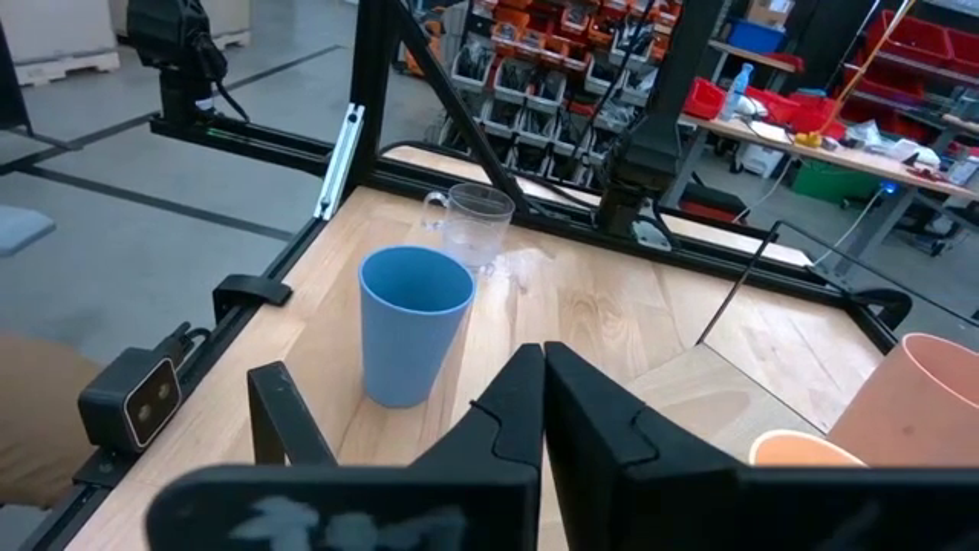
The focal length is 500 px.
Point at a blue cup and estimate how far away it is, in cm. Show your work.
Position in the image: (416, 283)
Opposite edges: (417, 247), (417, 404)
Span in the image = 404 - 247 = 157 px
Actual span: about 12.1 cm
Distance = focal length * actual span / span in the image = 500 * 12.1 / 157 = 38.5 cm
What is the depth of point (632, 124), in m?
0.649
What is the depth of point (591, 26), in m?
2.113
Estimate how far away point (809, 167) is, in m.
3.923
